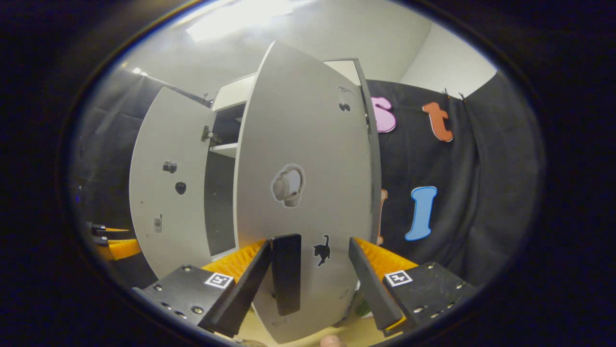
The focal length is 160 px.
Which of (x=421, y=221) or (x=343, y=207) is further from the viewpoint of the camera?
(x=421, y=221)

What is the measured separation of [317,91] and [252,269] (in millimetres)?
263

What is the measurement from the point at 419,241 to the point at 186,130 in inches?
43.06

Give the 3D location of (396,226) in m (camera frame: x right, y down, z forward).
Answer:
(0.423, 0.270, 0.622)

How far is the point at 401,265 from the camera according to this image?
0.078 m

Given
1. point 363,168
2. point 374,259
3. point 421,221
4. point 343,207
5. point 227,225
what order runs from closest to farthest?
point 374,259
point 343,207
point 363,168
point 227,225
point 421,221

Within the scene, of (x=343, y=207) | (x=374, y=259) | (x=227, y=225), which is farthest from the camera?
(x=227, y=225)

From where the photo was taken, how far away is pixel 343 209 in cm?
22.6

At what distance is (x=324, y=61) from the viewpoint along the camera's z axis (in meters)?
0.356

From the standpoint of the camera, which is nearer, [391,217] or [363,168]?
[363,168]

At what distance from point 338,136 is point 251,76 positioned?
0.444 m

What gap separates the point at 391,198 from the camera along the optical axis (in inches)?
24.70

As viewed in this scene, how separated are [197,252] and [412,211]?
34.68 inches

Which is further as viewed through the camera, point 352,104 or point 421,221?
point 421,221

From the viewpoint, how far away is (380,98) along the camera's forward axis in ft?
2.086

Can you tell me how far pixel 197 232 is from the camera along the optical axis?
1.148ft

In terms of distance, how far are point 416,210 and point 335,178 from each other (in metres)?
0.633

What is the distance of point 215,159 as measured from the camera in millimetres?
468

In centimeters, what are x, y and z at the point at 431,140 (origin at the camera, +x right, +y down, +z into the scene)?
(60.5, -20.2, 56.4)

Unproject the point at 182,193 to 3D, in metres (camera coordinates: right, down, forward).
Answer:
(-0.343, 0.052, 0.315)

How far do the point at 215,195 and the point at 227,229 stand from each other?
166 millimetres

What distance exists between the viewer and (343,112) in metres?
0.247

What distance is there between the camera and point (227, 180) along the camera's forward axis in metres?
0.533
